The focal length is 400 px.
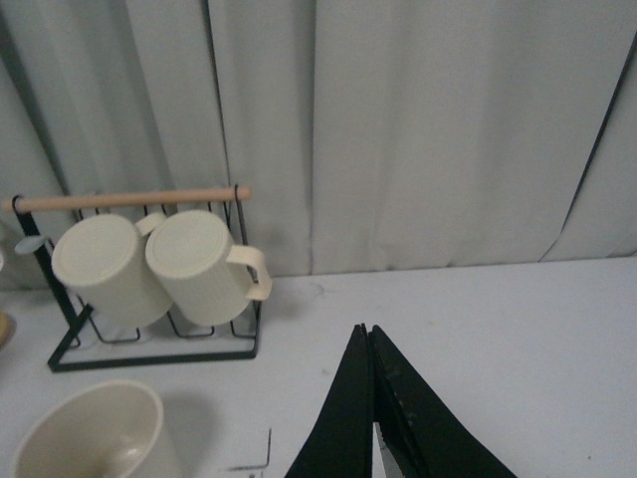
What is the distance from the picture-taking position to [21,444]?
260mm

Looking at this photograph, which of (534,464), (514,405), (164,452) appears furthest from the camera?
(514,405)

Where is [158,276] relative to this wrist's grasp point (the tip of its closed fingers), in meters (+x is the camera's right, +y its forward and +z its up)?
(-0.144, 0.236, -0.005)

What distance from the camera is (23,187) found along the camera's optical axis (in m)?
0.439

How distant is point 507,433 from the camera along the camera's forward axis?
0.356 meters

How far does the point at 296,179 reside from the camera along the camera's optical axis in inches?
18.15

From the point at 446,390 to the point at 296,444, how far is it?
0.521 feet

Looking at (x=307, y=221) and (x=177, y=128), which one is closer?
(x=177, y=128)

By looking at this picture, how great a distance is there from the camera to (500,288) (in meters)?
0.535

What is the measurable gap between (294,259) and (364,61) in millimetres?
265

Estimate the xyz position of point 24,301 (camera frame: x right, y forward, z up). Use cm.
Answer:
(-40.4, 53.8, -7.9)

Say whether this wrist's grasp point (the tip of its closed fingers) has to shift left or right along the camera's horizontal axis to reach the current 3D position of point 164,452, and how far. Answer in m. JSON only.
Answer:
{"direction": "left", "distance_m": 0.118}

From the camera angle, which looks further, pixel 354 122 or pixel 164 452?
pixel 354 122

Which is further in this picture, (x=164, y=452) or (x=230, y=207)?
(x=230, y=207)

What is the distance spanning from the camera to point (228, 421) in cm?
37.4

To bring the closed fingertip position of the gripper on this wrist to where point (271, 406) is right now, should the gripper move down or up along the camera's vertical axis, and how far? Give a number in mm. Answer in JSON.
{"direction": "down", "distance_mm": 137}

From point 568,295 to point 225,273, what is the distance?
445 millimetres

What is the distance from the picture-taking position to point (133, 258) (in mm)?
336

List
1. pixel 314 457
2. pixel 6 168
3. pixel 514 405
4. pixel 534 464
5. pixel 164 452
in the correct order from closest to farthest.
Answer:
pixel 314 457 < pixel 164 452 < pixel 534 464 < pixel 514 405 < pixel 6 168

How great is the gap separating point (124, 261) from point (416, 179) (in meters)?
0.325

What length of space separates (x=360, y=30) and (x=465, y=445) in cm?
38.5

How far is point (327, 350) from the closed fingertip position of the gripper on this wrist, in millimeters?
361

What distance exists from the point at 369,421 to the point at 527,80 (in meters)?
0.445

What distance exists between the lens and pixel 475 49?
38.9 cm

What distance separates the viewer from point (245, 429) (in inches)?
14.41

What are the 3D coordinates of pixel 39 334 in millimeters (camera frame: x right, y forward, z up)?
(-344, 482, -111)

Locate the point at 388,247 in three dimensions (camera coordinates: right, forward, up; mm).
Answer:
(94, 538, -5)
